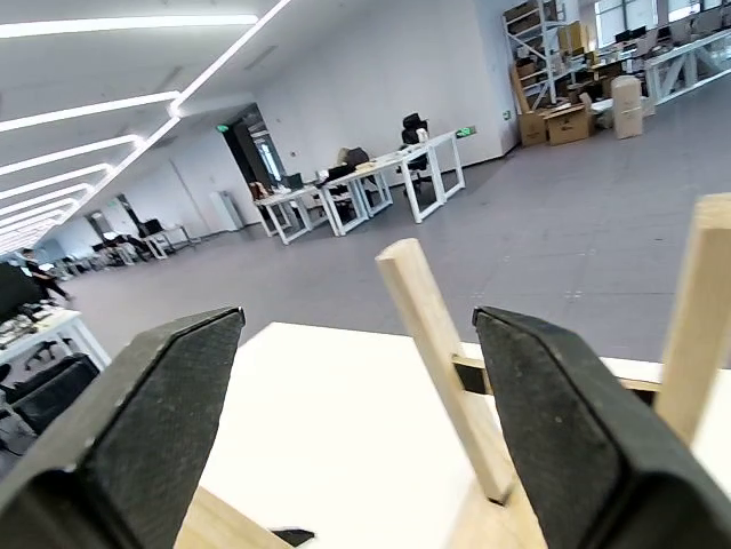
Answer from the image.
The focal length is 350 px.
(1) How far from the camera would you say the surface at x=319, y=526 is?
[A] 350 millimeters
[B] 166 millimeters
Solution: A
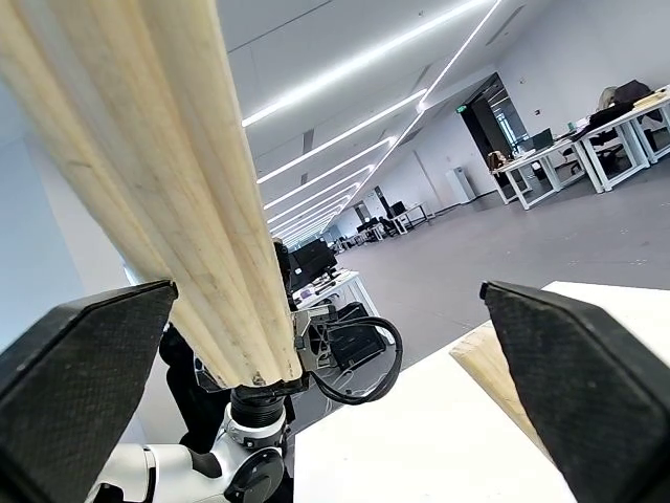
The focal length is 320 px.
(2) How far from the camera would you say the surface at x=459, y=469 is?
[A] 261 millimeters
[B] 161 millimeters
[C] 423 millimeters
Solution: C
